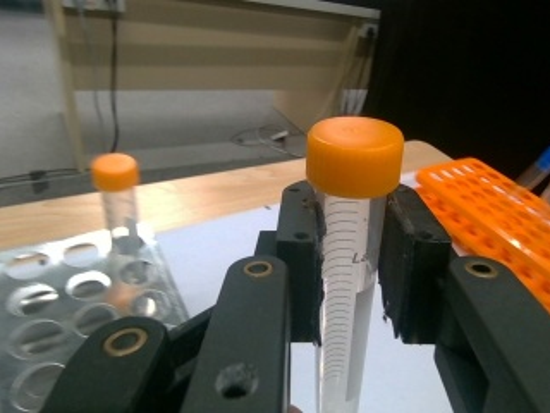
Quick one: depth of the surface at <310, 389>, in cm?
Approx. 24.3 centimeters.
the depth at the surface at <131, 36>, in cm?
Approx. 132.2 centimeters.
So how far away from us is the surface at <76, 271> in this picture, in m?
Approx. 0.203 meters.
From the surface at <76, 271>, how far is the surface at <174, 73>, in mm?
Approx. 1406 millimeters.
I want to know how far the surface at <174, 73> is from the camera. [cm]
Approx. 146.9 centimeters.
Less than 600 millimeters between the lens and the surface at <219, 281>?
Yes.
